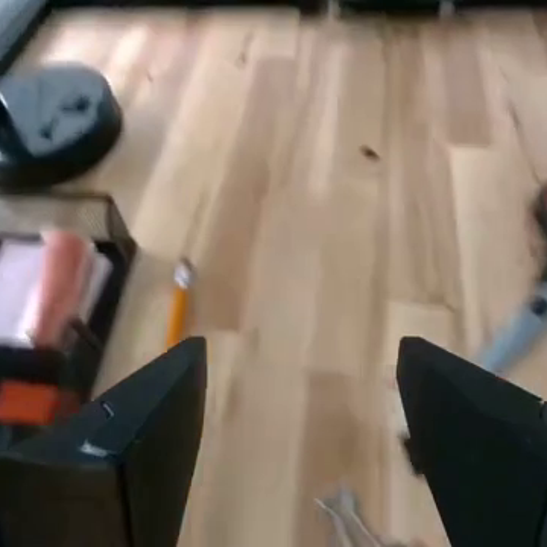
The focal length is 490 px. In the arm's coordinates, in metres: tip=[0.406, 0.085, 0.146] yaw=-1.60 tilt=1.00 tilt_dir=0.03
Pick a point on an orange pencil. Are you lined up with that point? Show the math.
Orange pencil: pixel (184, 268)
Going straight down, the gripper lands at: (321, 516)
Error right in the image ~ -0.079 m
Error up in the image ~ 0.148 m
Image right, in the arm's axes = (cos(yaw), sin(yaw)) = (cos(-1.60), sin(-1.60)) = (-0.029, -1.000)
Image up, in the arm's axes = (-sin(yaw), cos(yaw)) = (1.000, -0.029)
Move = error right * image right + error up * image up = -0.079 * (-0.029, -1.000) + 0.148 * (1.000, -0.029) = (0.150, 0.075) m
Goal = tip + move = (0.406, 0.085) + (0.150, 0.075) = (0.556, 0.160) m
Length of the move = sqrt(0.150**2 + 0.075**2) = 0.168 m
Lined up (within 0.02 m)? 0.168 >= 0.02, so no
